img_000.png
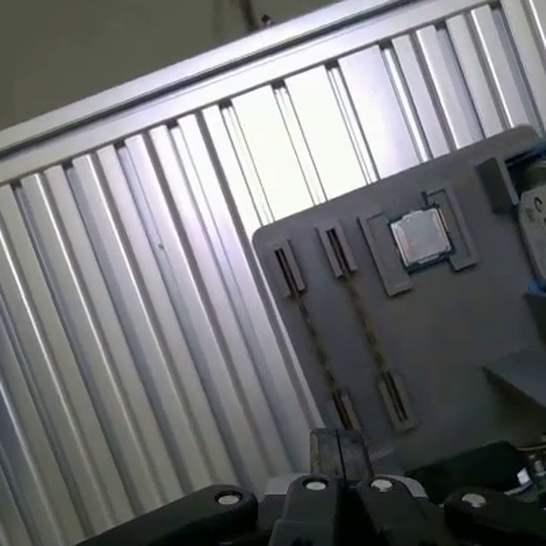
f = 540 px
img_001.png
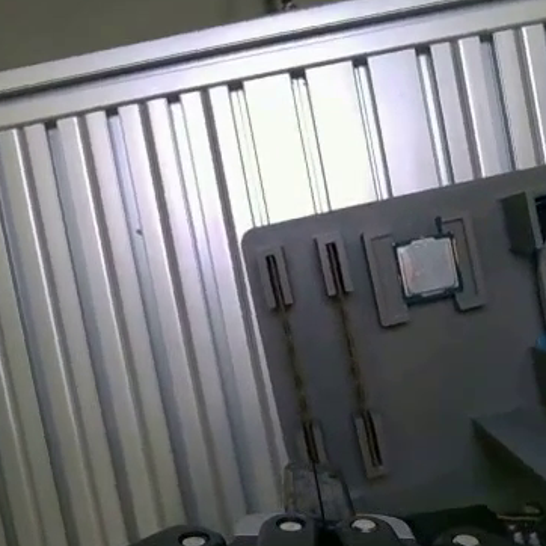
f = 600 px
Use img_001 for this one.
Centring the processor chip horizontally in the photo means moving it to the left.
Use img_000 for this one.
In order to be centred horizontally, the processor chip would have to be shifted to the left.
